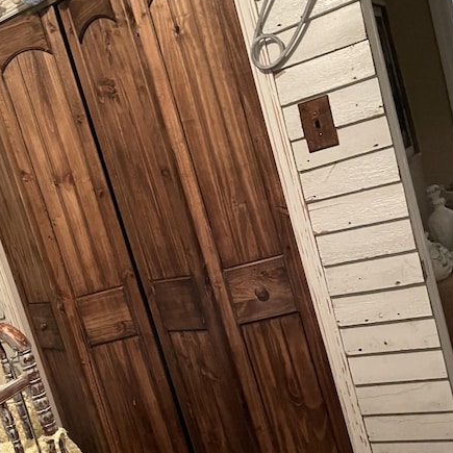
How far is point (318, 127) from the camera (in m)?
1.870
